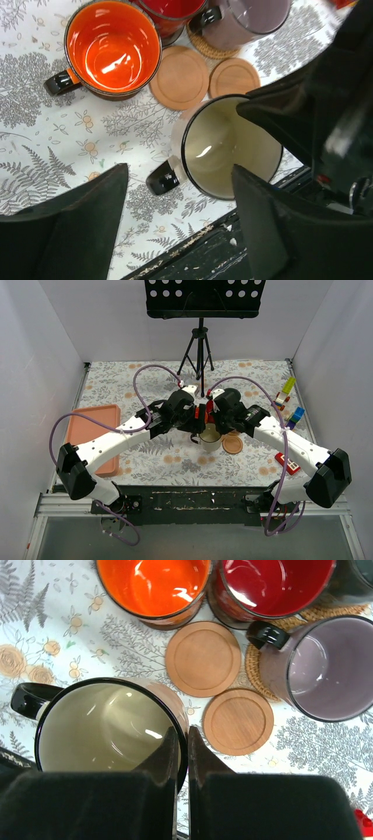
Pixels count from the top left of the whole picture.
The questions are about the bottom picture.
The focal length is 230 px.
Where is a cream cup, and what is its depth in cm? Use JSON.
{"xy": [99, 729], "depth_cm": 17.5}
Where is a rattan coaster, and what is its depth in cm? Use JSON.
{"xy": [252, 670], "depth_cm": 27.5}
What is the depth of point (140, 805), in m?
0.033
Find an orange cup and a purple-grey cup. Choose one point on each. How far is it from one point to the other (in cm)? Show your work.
Orange cup: pixel (153, 586), depth ≈ 24.6 cm
Purple-grey cup: pixel (326, 668), depth ≈ 26.1 cm
Difference in the image plane ≈ 21.5 cm
Depth difference = 26.1 - 24.6 = 1.5 cm
Total distance = sqrt(difference in the image plane^2 + depth difference^2) = sqrt(21.5^2 + 1.5^2) = 21.6 cm
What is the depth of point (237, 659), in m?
0.271
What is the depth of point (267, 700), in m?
0.289
